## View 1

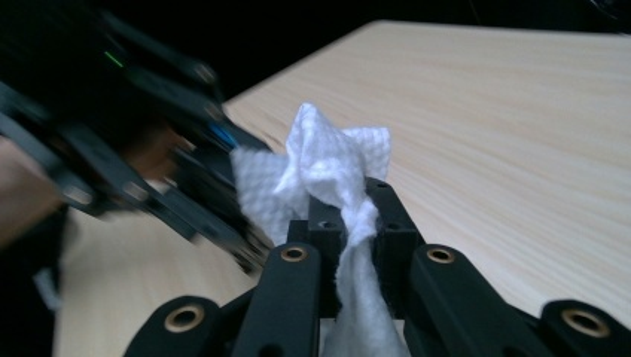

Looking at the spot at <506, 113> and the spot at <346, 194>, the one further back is the spot at <506, 113>.
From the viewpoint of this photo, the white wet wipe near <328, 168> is 9 cm away.
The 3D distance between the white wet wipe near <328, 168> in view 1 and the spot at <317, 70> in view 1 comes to 47 cm.
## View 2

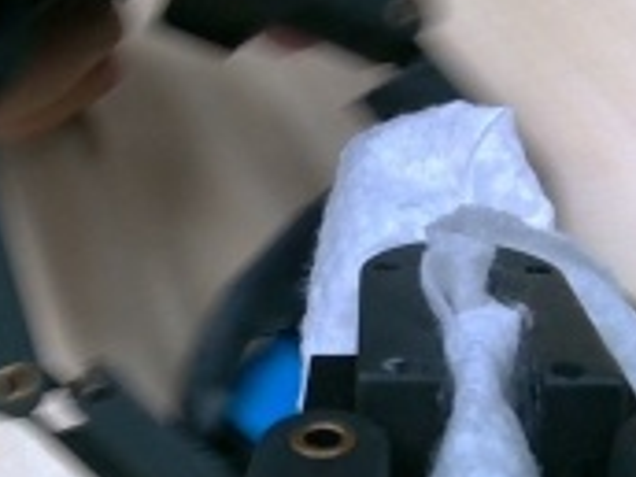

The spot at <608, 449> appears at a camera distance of 7 cm.
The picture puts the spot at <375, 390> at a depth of 7 cm.
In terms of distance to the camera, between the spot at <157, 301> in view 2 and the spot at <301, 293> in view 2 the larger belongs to the spot at <157, 301> in view 2.
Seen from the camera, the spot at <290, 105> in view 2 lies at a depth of 21 cm.
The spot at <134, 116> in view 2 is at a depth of 22 cm.
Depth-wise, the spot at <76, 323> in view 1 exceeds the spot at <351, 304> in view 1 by 19 cm.
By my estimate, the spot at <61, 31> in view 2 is 16 cm from the camera.
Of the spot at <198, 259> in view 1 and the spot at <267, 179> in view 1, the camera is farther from the spot at <198, 259> in view 1.
